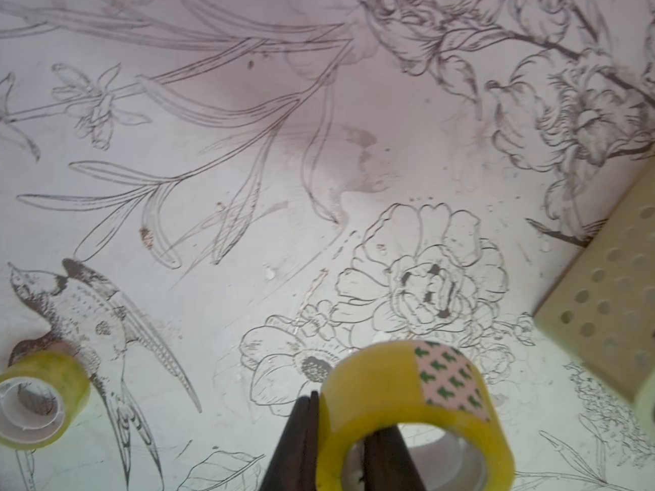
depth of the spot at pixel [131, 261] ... 188 mm
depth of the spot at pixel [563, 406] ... 244 mm
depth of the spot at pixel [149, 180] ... 180 mm
